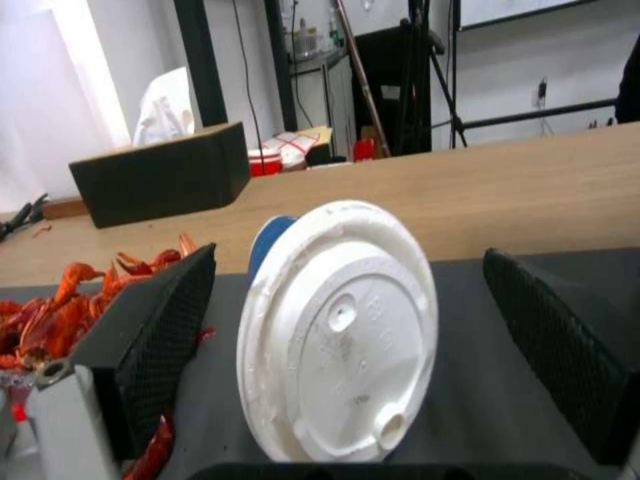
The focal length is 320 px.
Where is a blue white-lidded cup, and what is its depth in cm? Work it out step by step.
Pixel: (339, 332)
Endpoints: (239, 329), (437, 332)
Size in pixels = sqrt((437 - 239)^2 + (332 - 329)^2) = 198 px
Actual size ≈ 8.2 cm
Depth = focal length * actual size / size in pixels = 320 * 8.2 / 198 = 13.3 cm
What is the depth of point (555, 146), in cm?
39.0
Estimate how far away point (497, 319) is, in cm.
19.8
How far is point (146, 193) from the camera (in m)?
0.464
